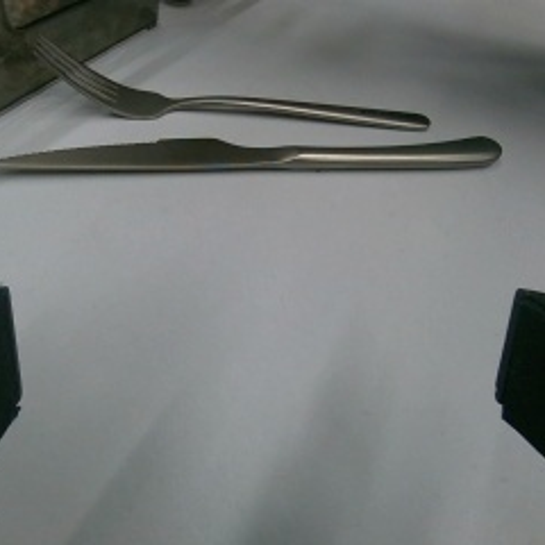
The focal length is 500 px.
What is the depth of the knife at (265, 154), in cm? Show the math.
Physical size: about 22.4 cm
Opposite edges: (7, 156), (500, 153)
Apparent size = sqrt((500 - 7)^2 + (156 - 153)^2) = 493 px
Depth = focal length * physical size / apparent size = 500 * 22.4 / 493 = 22.7 cm
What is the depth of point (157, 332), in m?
0.160
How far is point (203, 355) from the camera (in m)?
0.157
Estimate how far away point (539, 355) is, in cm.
7.2
